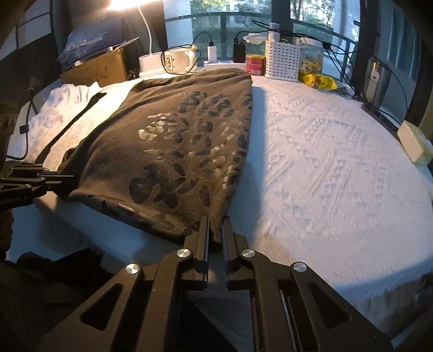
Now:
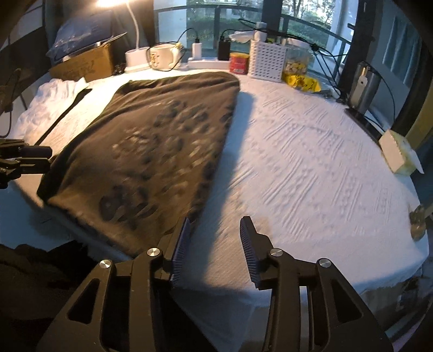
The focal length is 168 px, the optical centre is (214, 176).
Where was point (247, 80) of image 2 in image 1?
[265, 80]
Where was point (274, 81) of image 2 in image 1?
[292, 81]
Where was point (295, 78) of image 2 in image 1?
[312, 77]
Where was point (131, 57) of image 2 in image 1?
[145, 62]
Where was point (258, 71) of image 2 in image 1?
[275, 72]
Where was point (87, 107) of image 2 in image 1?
[102, 109]
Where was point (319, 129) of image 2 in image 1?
[343, 123]
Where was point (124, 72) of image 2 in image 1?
[138, 77]
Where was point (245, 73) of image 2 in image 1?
[263, 74]
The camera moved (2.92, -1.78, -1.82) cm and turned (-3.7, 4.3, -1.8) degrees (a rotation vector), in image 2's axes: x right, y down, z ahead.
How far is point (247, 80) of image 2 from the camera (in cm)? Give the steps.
In image 1: (265, 80)
Lens distortion: too large to triangulate
Depth ≈ 38.9 cm
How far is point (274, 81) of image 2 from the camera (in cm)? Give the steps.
In image 1: (292, 81)
Lens distortion: too large to triangulate
Depth ≈ 39.8 cm
